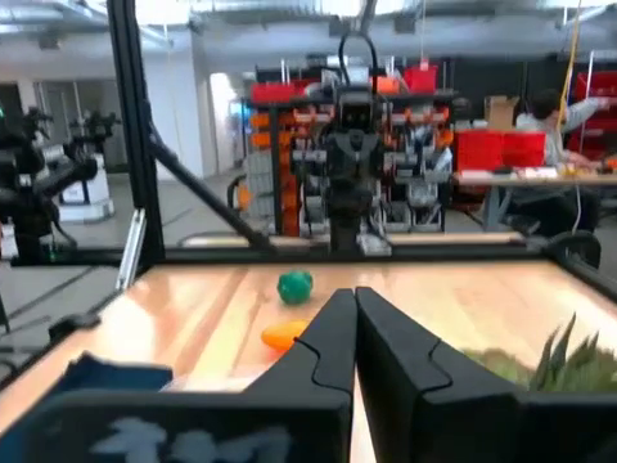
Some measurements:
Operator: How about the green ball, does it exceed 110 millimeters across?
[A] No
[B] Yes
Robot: A
